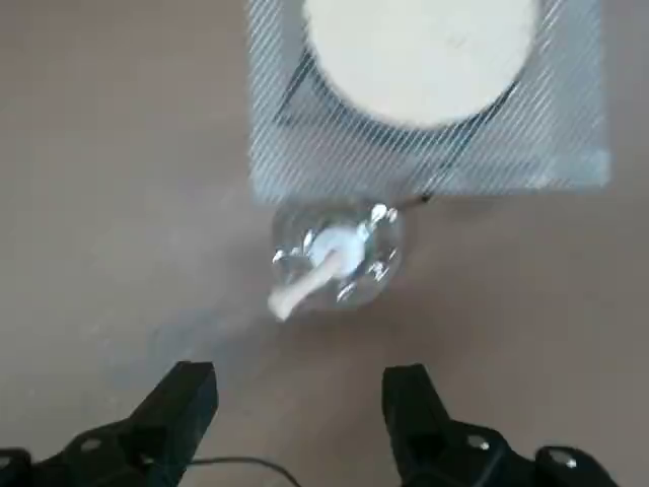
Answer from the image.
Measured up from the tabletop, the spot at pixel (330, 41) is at 12.9 cm.
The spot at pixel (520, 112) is 12.8 cm above the tabletop.
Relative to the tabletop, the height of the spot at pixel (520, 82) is 12.8 cm.
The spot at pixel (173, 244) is 0.0 cm above the tabletop.
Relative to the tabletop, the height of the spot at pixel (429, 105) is 12.9 cm.
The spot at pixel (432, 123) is 12.9 cm above the tabletop.
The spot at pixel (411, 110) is 12.9 cm above the tabletop.
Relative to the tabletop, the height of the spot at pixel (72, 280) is 0.0 cm.
